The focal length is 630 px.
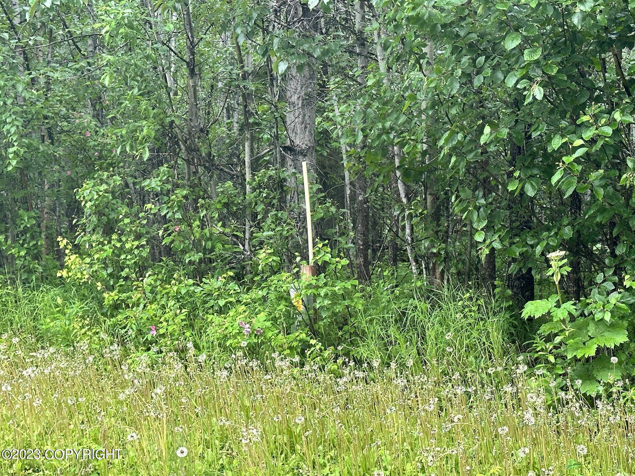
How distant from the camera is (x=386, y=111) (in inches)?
198

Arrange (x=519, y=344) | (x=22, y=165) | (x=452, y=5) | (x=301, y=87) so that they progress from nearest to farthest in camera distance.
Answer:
(x=452, y=5)
(x=519, y=344)
(x=301, y=87)
(x=22, y=165)

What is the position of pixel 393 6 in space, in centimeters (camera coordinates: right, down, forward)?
(58, -175, 476)

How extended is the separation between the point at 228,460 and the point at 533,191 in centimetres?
264

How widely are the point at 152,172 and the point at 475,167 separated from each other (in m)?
3.95

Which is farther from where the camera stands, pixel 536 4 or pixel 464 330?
pixel 464 330

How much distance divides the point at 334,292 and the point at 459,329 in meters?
1.03

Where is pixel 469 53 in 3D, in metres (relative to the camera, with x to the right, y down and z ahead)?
(1.06, -1.29, 4.40)

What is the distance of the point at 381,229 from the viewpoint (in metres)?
7.49

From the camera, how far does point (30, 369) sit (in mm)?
4266

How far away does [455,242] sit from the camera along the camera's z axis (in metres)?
5.76

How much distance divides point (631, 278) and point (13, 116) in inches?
247

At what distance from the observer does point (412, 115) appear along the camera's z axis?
513cm

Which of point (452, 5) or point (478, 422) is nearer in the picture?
point (478, 422)

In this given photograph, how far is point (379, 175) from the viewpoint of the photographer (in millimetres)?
5520

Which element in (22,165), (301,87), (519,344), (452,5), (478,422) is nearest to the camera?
(478,422)

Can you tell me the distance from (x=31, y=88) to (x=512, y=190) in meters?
6.18

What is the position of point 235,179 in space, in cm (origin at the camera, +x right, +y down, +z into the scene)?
(-101, -73, 775)

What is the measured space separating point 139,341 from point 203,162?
2321mm

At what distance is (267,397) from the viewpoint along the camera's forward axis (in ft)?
13.0

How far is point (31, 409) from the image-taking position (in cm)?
396

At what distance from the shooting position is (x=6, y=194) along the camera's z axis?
829 centimetres
